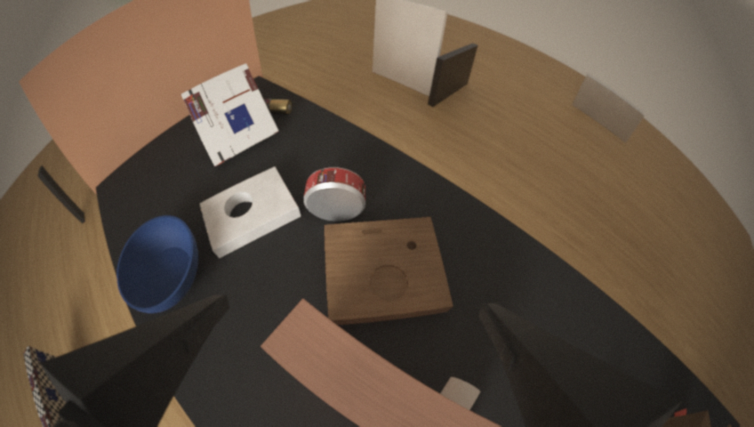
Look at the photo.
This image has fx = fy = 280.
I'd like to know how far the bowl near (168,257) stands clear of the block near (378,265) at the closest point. ~179 mm
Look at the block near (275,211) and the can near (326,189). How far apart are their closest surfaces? ~16 mm
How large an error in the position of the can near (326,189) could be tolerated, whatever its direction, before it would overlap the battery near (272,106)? ~250 mm
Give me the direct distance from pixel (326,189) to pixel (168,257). ~281 mm
